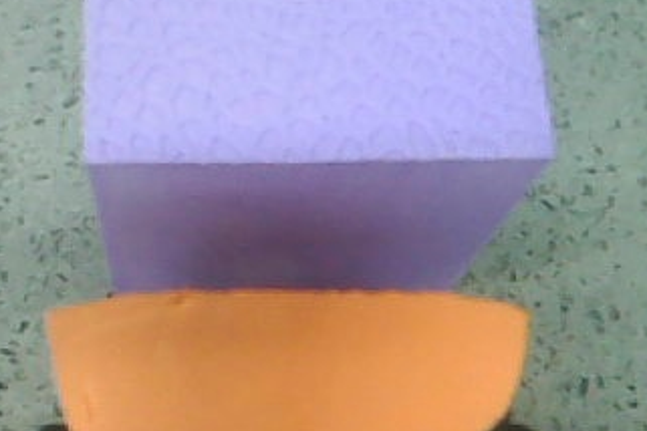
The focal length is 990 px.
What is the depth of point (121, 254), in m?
0.15
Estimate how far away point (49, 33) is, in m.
0.20
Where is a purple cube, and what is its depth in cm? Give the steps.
Pixel: (315, 87)
Edge pixels: (85, 57), (539, 57)
Apparent size = 539 − 85 = 454 px
Physical size ≈ 5.9 cm
Distance = focal length × physical size / apparent size = 990 × 5.9 / 454 = 12.9 cm
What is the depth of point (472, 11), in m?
0.13
